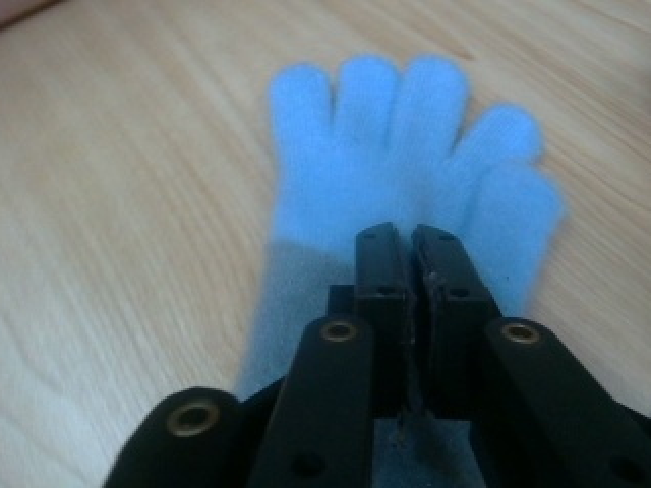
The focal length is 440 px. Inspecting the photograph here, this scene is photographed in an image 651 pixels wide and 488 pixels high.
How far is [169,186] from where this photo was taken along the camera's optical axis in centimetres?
13.2

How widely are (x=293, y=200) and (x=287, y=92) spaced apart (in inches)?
1.60

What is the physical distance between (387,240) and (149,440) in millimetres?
53

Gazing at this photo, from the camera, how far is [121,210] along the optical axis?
0.424 ft

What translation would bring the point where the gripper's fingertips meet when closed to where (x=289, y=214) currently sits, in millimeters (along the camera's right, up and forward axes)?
(-26, 14, 0)

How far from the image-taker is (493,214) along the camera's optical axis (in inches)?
3.81

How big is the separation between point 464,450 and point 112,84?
14.9 centimetres

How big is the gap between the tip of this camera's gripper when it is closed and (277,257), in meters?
0.029

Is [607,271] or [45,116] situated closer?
[607,271]

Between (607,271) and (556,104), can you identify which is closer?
(607,271)

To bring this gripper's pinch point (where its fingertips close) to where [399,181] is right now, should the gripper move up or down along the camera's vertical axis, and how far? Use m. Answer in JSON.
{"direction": "up", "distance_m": 0.021}

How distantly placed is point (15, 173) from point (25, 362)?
5.9 cm

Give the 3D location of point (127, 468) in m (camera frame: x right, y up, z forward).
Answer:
(-0.022, -0.025, 0.051)

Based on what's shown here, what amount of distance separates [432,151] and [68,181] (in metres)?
0.105

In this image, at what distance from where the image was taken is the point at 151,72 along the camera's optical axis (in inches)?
5.97

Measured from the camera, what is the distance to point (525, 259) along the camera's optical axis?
0.095 m

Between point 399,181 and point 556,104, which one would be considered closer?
point 399,181

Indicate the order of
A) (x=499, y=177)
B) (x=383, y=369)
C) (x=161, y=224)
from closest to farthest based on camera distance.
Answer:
(x=383, y=369) → (x=499, y=177) → (x=161, y=224)

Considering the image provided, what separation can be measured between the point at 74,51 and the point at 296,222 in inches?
4.46

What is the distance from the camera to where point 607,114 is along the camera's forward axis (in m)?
0.132

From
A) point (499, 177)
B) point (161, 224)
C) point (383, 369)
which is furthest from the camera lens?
point (161, 224)

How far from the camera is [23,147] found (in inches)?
5.56

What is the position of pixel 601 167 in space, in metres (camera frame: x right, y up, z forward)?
(0.082, 0.023, 0.124)

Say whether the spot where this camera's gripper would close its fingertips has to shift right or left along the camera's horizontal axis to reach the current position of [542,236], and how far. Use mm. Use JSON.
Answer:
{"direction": "right", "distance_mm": 33}

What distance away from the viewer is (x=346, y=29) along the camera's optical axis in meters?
0.155

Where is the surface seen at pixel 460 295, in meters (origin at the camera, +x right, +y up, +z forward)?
(0.023, -0.009, 0.072)

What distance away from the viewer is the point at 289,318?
94 millimetres
